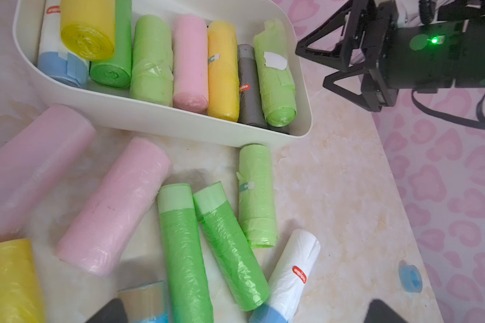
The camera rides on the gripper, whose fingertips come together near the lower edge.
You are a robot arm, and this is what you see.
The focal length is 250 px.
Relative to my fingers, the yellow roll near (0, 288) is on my left.
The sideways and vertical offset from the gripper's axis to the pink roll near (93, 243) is 13.4cm left and 6.1cm down.
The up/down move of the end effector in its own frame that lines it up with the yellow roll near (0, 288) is 6.5cm down.
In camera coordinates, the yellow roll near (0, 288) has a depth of 18.1cm.
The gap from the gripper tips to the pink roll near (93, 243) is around 18.1cm.
